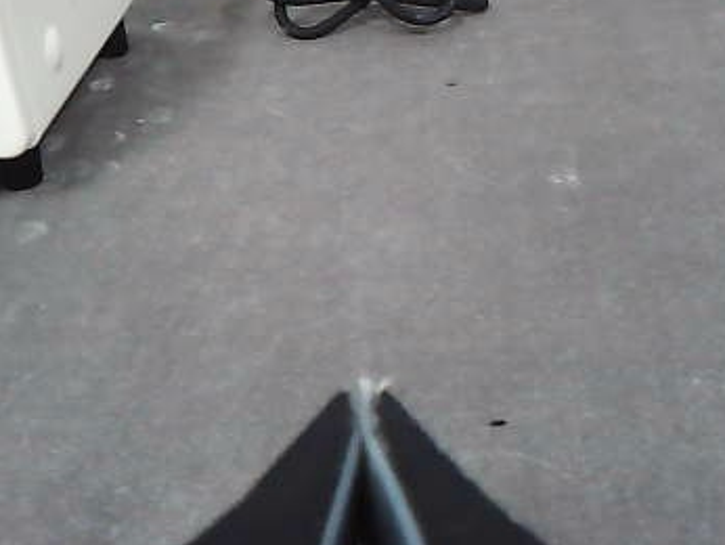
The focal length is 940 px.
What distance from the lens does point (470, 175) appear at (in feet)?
1.373

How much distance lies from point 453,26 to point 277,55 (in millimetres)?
110

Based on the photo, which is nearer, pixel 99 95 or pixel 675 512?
pixel 675 512

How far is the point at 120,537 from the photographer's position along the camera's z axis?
0.265 meters

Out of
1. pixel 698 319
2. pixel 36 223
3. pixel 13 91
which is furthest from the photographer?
pixel 36 223

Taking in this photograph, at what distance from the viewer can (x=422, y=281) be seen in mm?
356

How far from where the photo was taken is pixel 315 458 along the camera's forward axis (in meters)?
0.105

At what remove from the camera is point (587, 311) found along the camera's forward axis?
0.338 m

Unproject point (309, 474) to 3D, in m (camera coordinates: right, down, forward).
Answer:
(-0.006, 0.021, 0.101)

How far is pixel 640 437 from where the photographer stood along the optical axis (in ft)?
0.951

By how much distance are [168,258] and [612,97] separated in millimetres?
243

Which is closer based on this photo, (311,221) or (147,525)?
(147,525)

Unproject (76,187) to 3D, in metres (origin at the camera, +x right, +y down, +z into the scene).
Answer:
(-0.126, -0.038, 0.417)

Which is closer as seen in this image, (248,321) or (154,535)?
(154,535)

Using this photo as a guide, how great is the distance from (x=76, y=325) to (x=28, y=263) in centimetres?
4.9

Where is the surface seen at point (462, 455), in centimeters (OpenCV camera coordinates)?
(3.0, 5.5, 28.6)

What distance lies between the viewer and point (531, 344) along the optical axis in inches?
12.78

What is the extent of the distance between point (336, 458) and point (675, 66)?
453 millimetres

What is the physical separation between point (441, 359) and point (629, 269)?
0.292ft

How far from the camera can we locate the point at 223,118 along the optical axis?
1.542 feet

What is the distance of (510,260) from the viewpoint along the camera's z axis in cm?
36.4

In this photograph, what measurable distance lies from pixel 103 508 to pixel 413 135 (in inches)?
9.55

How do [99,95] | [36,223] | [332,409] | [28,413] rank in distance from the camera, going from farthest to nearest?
[99,95], [36,223], [28,413], [332,409]
